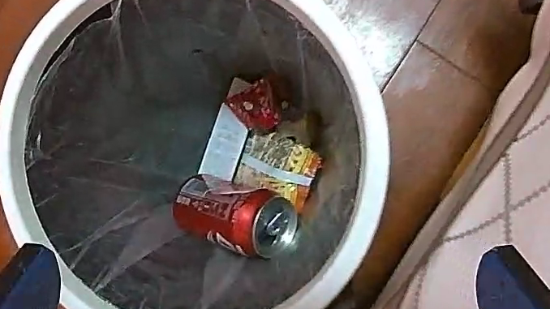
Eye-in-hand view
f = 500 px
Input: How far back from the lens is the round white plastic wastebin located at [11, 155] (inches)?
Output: Maybe 11.8 in.
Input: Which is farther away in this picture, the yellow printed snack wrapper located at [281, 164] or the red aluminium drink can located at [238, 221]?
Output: The yellow printed snack wrapper, it's more distant.
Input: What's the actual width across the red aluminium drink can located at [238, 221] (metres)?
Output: 0.056 m, roughly.
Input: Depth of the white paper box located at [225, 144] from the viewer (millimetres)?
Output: 512 mm or so.
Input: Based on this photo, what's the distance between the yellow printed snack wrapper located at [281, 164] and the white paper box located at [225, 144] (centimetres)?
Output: Roughly 7.2 cm in a straight line.
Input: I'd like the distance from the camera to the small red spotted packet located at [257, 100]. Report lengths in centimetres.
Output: Looks like 49.2 cm.
